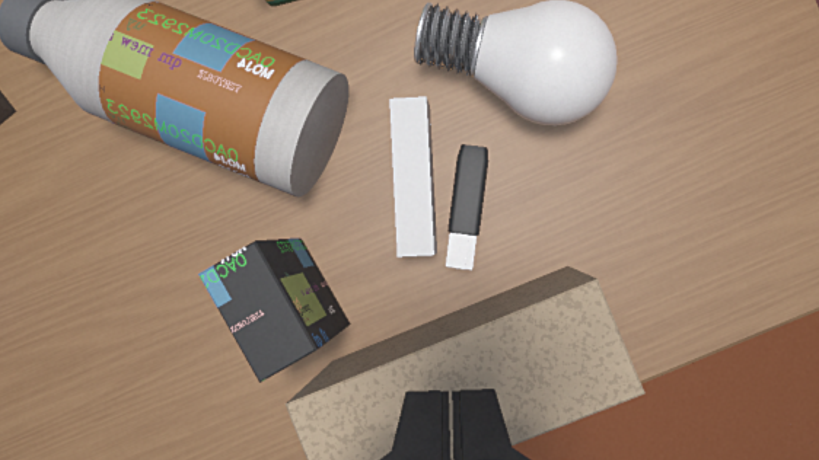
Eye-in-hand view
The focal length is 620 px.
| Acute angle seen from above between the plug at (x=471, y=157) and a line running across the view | 83 deg |
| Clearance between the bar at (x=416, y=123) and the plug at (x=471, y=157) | 0.5 cm |
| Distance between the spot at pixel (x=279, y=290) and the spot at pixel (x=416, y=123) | 9.0 cm |
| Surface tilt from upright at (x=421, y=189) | 90 deg |
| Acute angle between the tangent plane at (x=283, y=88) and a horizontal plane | 23 deg |
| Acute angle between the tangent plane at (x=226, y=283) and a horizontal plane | 0 deg |
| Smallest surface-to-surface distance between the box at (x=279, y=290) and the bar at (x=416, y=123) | 3.6 cm |
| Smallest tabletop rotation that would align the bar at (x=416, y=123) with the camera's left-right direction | 87 deg |
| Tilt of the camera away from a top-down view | 6 deg |
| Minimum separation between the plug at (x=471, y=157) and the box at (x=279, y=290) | 5.1 cm |
